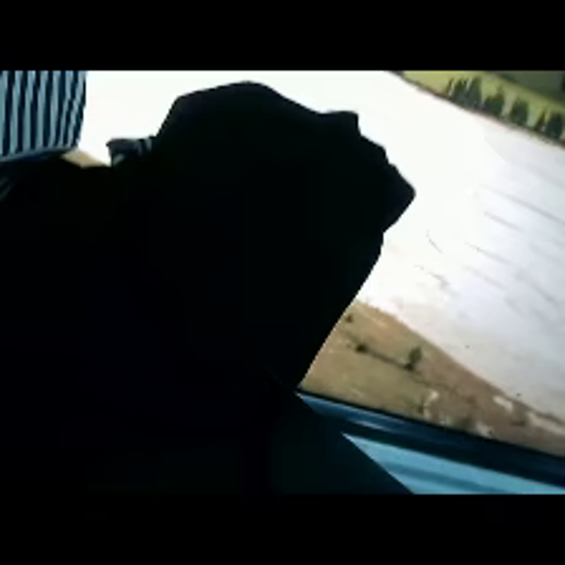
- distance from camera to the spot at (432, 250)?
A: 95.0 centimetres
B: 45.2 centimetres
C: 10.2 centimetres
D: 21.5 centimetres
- B
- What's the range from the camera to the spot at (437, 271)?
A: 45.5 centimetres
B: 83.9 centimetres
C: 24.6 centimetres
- A
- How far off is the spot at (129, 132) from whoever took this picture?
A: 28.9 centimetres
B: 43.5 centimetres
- B
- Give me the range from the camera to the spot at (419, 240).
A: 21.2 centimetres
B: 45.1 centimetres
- B
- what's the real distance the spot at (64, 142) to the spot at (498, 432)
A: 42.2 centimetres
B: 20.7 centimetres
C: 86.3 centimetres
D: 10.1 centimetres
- A
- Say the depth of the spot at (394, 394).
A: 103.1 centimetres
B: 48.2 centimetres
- B
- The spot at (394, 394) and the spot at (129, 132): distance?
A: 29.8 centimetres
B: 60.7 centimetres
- A
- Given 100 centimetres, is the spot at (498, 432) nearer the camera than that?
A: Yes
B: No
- A
